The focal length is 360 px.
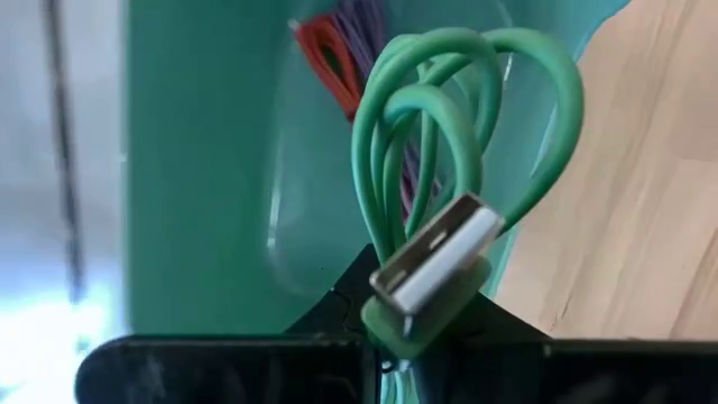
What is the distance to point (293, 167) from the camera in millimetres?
285

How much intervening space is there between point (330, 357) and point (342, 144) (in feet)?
0.793

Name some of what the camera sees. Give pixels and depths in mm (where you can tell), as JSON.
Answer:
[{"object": "metal USB-A connector", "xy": [435, 257], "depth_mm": 59}, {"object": "red cable", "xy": [327, 56]}, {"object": "coiled green USB cable", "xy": [450, 178]}]

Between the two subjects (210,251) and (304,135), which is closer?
(210,251)

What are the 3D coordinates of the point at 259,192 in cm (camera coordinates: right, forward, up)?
(-7.8, 27.9, 1.0)

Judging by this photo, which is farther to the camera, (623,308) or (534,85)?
(623,308)

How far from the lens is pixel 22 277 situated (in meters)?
0.430

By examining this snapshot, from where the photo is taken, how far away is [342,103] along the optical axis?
0.814 ft

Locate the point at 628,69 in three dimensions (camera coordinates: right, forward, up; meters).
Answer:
(0.159, 0.213, 0.081)

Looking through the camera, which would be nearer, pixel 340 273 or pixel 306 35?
pixel 306 35

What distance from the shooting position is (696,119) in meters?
0.210

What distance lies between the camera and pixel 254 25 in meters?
0.227

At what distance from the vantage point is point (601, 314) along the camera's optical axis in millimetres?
251

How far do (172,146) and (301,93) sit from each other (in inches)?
4.08

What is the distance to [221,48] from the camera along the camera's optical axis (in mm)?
211

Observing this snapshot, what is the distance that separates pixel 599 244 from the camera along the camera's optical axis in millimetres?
241

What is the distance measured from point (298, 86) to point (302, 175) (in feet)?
0.217

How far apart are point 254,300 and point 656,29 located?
311mm
